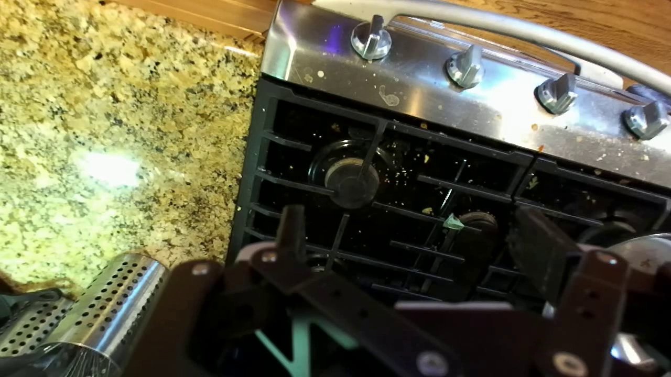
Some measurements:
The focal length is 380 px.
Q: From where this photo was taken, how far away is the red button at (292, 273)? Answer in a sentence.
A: I can't answer that: there isn't a red button in the photo.
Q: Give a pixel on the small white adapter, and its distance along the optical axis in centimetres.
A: I can't tell, because I don't see any small white adapter.
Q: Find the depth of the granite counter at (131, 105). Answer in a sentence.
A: The depth of the granite counter at (131, 105) is 52.9cm.
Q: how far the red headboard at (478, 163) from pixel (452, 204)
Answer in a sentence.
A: This photo doesn't show any red headboard.
